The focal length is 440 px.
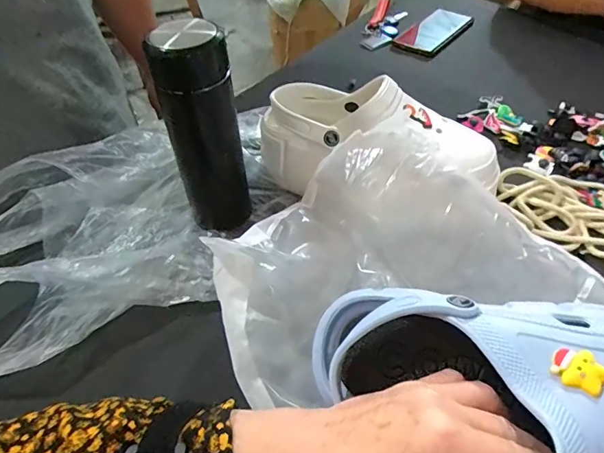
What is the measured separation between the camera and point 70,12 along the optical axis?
51.6 cm

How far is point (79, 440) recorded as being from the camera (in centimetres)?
24.2

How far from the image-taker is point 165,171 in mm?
486

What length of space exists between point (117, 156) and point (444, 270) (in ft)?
1.153

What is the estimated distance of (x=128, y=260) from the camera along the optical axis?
39.7cm

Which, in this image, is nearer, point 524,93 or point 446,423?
point 446,423

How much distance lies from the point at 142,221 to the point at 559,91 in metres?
0.591

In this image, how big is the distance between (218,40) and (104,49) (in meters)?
0.336

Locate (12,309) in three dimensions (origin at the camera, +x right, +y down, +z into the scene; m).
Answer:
(-0.267, 0.077, 0.409)

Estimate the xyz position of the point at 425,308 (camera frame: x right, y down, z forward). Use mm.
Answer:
(75, 49, 268)

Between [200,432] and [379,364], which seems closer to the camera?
[200,432]

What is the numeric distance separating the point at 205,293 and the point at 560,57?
65.8 cm

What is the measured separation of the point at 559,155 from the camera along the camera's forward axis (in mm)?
518

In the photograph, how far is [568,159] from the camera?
20.16 inches

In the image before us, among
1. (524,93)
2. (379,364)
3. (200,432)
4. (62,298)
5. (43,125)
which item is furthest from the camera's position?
(524,93)

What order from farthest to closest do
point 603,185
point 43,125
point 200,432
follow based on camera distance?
1. point 43,125
2. point 603,185
3. point 200,432

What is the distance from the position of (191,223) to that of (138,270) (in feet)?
0.290

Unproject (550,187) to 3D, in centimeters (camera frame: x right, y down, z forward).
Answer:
(26.3, -4.1, 47.1)

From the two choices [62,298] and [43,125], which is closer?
[62,298]

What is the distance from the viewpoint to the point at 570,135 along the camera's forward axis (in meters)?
0.548

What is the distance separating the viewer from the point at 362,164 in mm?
392

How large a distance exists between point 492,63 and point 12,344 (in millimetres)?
716

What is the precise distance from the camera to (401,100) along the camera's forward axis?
0.428m
